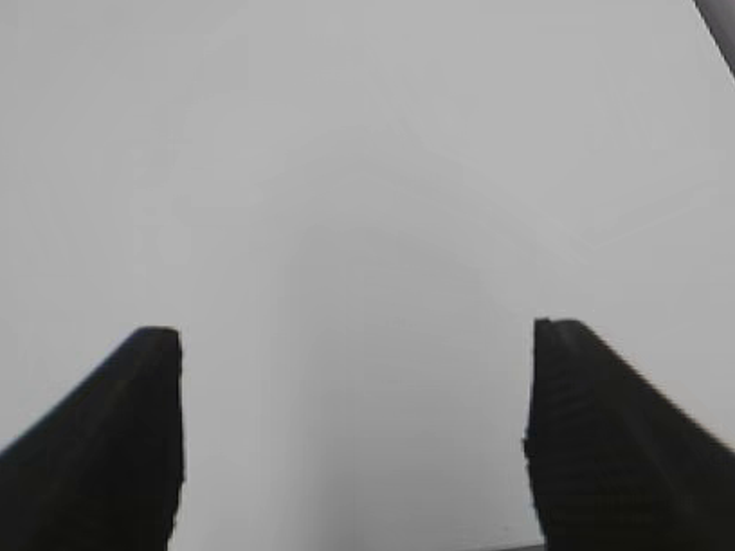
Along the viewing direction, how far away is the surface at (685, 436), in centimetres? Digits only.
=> 9.0
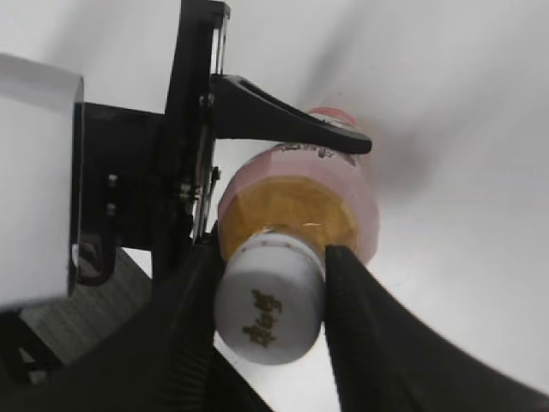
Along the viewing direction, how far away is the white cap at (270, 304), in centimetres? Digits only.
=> 10.0
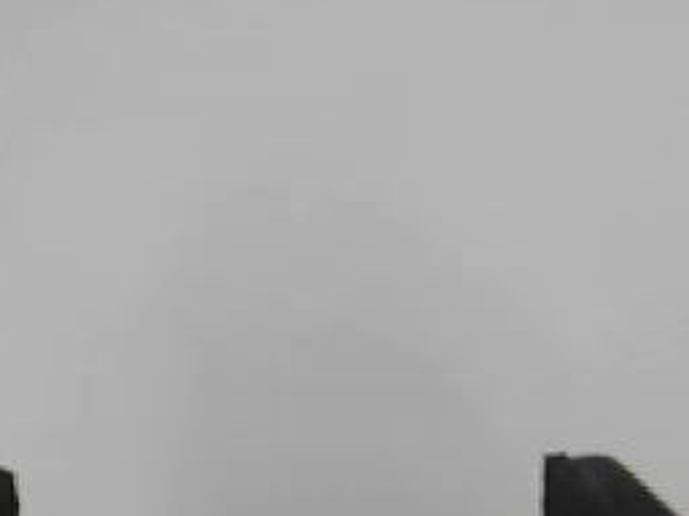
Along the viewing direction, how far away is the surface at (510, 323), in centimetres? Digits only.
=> 41.7
